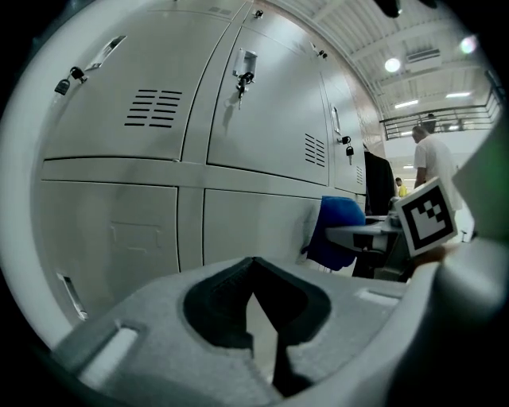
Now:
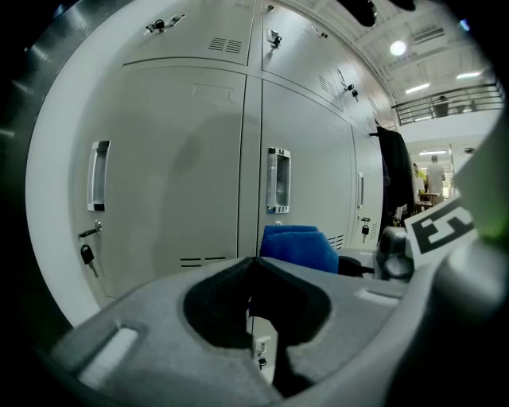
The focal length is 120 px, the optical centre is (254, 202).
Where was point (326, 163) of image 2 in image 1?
hidden
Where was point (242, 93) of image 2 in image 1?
[174, 231]
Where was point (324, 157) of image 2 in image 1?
hidden
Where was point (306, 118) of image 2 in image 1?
[269, 234]
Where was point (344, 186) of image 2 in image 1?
hidden
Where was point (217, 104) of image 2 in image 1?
[147, 256]
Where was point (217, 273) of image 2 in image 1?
on the gripper
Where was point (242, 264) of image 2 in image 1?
on the gripper
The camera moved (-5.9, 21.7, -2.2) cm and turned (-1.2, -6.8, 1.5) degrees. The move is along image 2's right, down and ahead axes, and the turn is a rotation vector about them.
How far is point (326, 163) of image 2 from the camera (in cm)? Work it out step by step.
Match in image 1: hidden, so can't triangulate
Depth ~ 22.7 cm
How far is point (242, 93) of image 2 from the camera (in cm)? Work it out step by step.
Match in image 1: (174, 231)
Lens distortion: too large to triangulate
Depth ~ 15.9 cm
